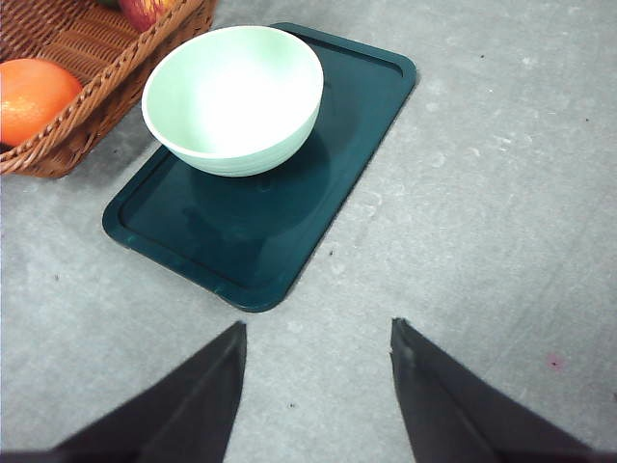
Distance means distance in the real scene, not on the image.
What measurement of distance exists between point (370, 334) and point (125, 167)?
0.247 metres

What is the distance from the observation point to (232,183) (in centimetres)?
35.1

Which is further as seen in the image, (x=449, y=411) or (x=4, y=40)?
(x=4, y=40)

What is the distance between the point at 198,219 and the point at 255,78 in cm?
12.5

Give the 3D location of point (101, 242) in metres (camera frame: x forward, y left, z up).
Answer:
(0.338, 0.166, -0.009)

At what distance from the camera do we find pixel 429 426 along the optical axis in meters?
0.092

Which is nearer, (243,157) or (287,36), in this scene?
(243,157)

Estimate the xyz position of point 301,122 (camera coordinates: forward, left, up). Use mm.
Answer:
(296, 11, 73)

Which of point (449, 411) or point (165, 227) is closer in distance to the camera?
point (449, 411)

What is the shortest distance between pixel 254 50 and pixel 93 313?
233 mm

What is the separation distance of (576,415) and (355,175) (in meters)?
0.211

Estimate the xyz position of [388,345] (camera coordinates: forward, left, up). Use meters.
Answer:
(0.283, -0.047, -0.075)

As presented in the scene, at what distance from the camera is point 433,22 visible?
426 millimetres

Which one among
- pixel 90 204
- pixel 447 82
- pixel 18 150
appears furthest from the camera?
pixel 447 82

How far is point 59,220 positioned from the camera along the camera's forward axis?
13.81 inches

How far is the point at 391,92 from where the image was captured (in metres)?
0.382

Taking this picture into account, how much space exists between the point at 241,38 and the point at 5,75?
181mm

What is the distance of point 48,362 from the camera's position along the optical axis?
296mm

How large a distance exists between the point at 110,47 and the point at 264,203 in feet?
0.820

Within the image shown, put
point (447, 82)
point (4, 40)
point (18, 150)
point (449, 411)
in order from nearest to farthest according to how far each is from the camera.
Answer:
point (449, 411)
point (18, 150)
point (447, 82)
point (4, 40)

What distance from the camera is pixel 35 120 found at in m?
0.327

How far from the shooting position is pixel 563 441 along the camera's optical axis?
0.226ft

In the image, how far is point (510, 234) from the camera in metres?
0.313
